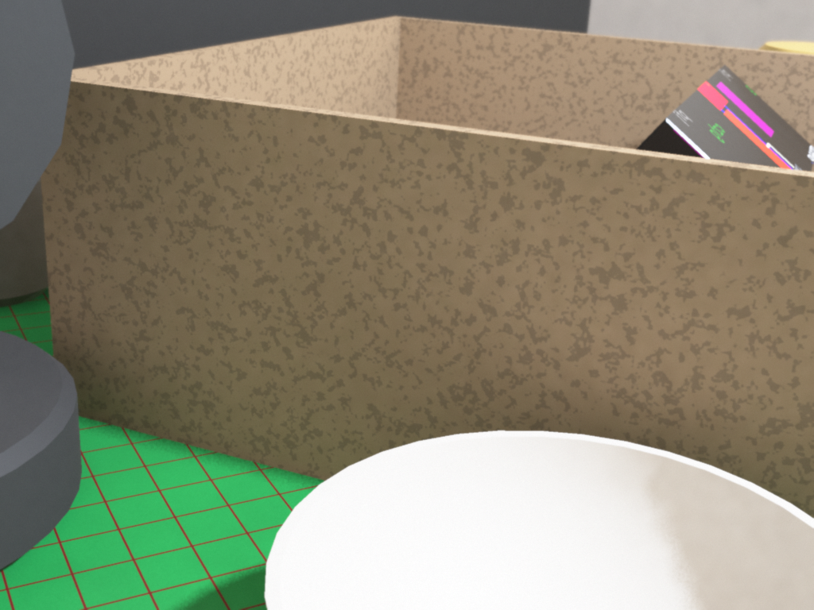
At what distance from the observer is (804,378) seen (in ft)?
0.899

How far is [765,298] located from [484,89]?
1.121 feet

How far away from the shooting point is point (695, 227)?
0.273 meters

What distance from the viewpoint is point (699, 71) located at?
1.775 ft

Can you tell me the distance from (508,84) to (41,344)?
289 mm

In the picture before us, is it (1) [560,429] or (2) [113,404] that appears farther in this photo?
(2) [113,404]

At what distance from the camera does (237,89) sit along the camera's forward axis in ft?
1.458

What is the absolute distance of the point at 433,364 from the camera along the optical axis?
31.5 cm

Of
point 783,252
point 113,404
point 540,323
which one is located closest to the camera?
point 783,252

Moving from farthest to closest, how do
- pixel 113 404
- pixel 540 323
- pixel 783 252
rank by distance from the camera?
pixel 113 404 → pixel 540 323 → pixel 783 252

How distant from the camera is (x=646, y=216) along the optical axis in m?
0.277

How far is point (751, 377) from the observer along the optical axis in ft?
0.916

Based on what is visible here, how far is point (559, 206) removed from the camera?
285mm

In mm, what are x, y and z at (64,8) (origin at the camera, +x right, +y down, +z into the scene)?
(-246, -213, 753)

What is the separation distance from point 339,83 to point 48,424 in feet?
0.941

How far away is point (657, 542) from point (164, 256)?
6.97 inches

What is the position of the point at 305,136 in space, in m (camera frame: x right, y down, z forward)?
(-0.030, -0.050, 0.308)

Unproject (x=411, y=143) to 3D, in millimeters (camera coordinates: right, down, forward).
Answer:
(1, -46, 296)

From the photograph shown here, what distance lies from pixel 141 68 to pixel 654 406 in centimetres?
21.9

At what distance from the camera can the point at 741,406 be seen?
0.927 ft

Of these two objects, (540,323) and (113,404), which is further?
(113,404)

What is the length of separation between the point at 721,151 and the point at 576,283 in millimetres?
119
